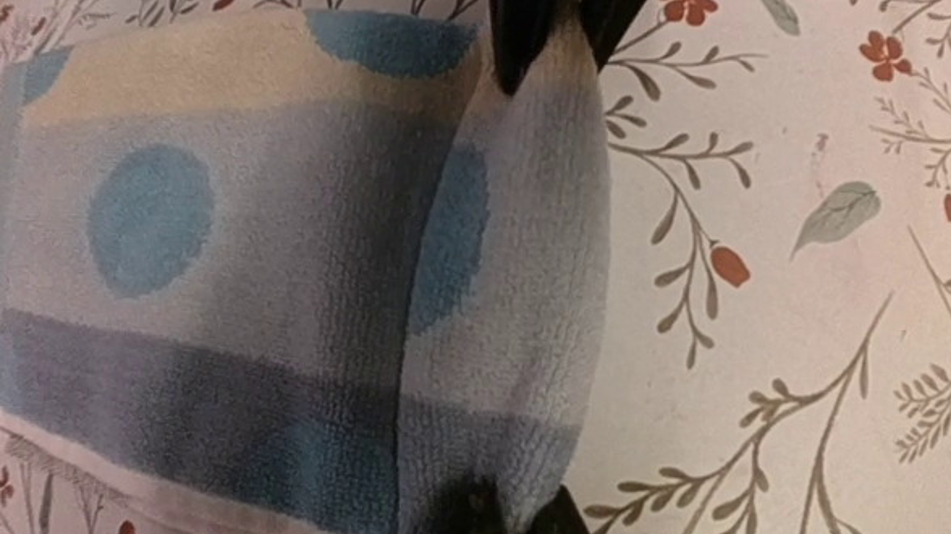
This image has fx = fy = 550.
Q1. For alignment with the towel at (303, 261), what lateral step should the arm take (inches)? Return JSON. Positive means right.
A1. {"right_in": -2}

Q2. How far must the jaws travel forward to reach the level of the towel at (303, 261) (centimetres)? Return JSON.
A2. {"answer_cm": 4}

